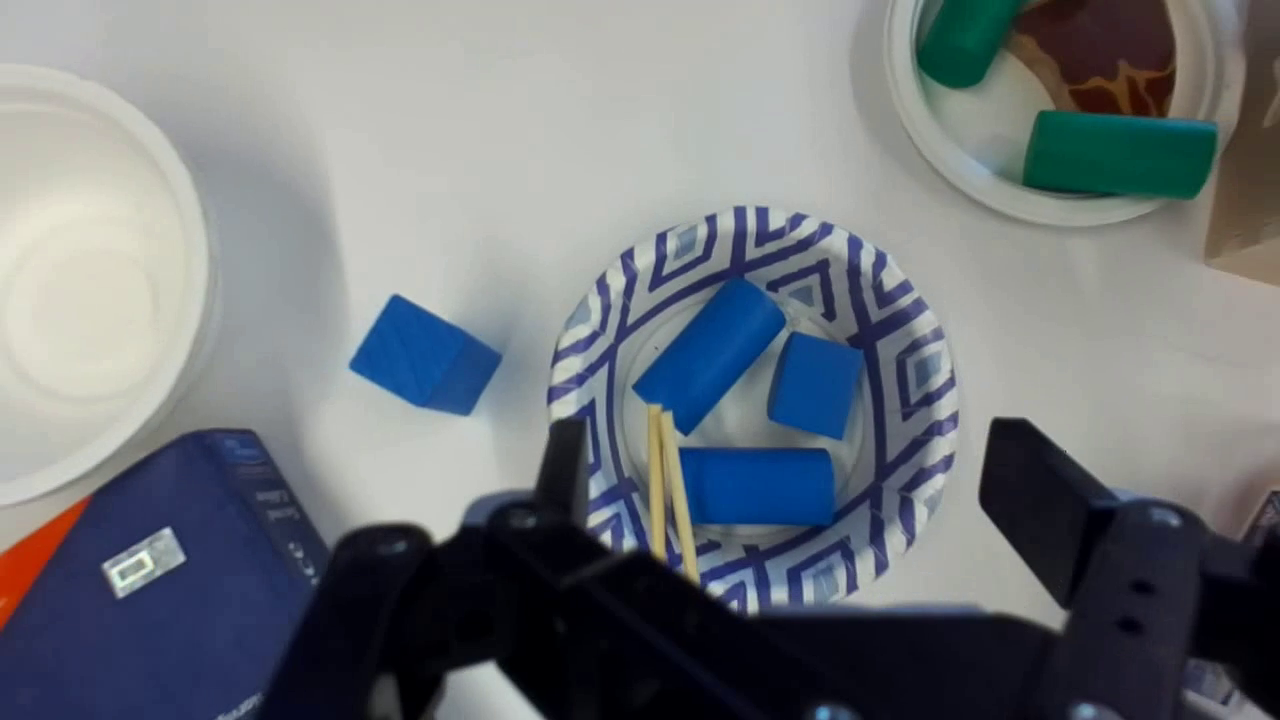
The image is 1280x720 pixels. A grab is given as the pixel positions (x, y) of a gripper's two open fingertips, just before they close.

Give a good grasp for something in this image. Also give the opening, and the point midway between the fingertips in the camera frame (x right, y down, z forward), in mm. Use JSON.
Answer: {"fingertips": [[1138, 93], [1142, 241]], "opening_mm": 64, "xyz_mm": [197, -78, 293]}

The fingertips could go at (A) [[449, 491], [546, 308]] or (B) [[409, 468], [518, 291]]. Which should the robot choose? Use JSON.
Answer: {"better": "B", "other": "slips"}

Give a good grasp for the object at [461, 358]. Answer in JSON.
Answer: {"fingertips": [[421, 435], [447, 288]]}

